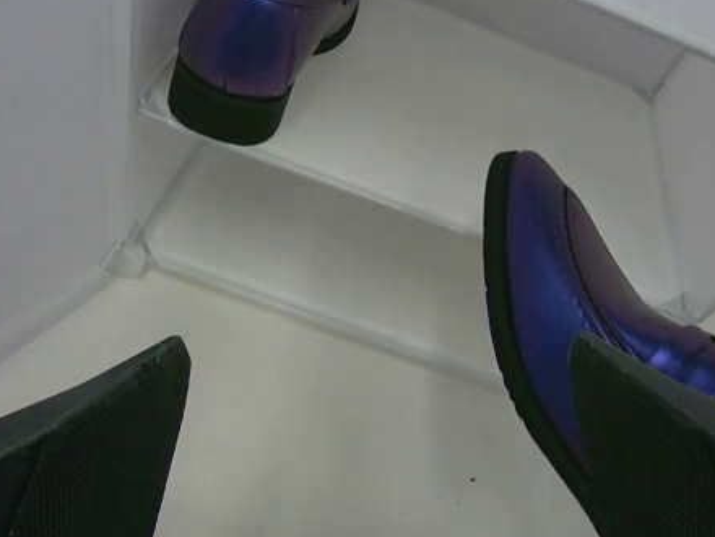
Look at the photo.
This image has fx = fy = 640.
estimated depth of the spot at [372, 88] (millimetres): 495
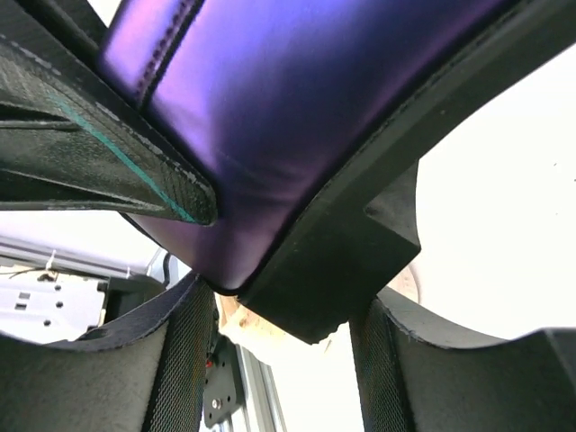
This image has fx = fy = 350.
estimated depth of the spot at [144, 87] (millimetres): 73
